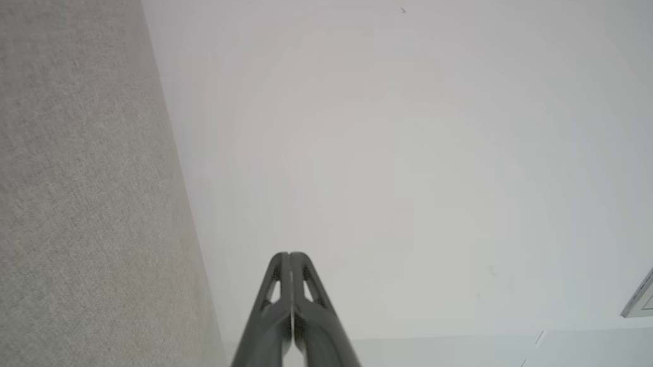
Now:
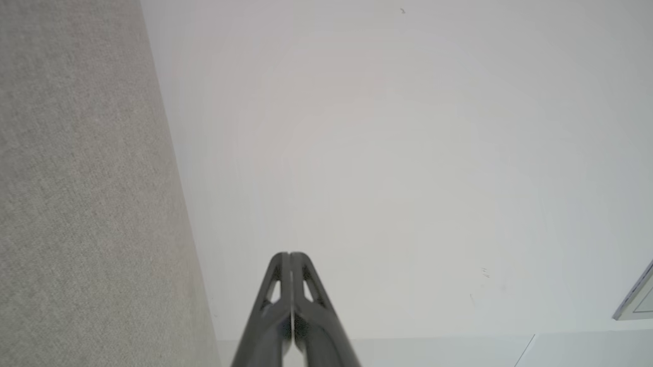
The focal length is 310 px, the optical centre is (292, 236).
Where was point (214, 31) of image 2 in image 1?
[216, 34]
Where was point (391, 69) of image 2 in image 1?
[392, 69]
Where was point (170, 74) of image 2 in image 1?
[173, 78]
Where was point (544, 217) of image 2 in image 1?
[549, 214]
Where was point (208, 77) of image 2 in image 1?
[210, 81]
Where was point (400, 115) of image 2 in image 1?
[402, 114]
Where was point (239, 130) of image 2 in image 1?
[242, 133]
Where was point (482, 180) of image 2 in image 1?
[485, 178]
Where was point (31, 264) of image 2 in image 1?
[40, 268]
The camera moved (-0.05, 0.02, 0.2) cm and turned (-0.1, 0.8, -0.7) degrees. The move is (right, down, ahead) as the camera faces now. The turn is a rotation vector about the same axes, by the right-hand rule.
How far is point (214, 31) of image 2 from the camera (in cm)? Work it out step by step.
Match in image 1: (216, 34)
Lens distortion: small
With the camera's turn undone = (216, 34) rotated by (0.1, -0.8, 0.7) degrees = (214, 32)
Parallax in y = 32 - 31 = 1 px, too small to triangulate
Estimated depth ≈ 45.8 cm
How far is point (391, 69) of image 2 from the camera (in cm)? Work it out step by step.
Match in image 1: (392, 69)
Lens distortion: small
With the camera's turn undone = (392, 69) rotated by (0.1, -0.8, 0.7) degrees = (389, 70)
Parallax in x = 389 - 391 = -2 px, too small to triangulate
Estimated depth ≈ 47.0 cm
